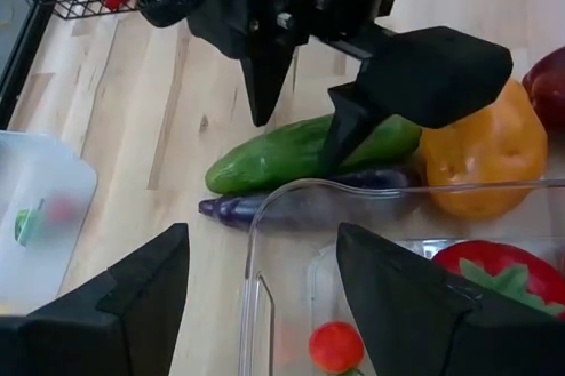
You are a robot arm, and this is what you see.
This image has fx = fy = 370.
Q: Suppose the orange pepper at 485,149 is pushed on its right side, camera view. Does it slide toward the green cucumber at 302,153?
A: Yes.
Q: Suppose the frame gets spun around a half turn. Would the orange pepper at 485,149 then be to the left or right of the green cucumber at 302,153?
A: Left.
